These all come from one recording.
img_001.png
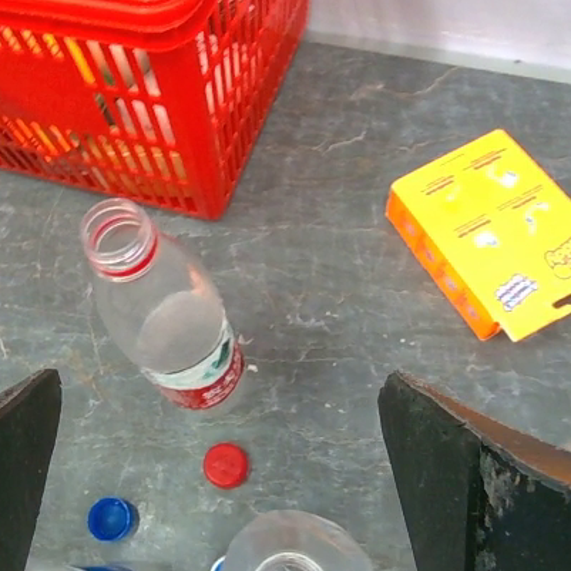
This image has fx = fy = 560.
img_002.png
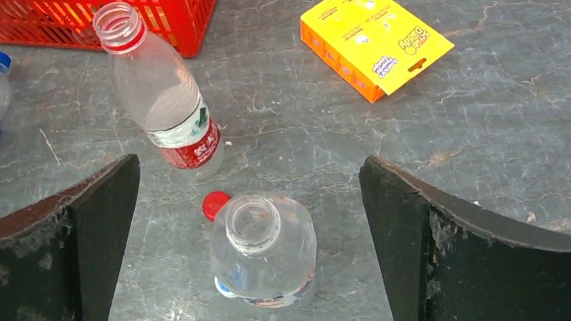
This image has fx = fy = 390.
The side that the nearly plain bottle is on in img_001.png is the left.
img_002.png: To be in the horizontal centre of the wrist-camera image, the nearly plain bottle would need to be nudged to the right.
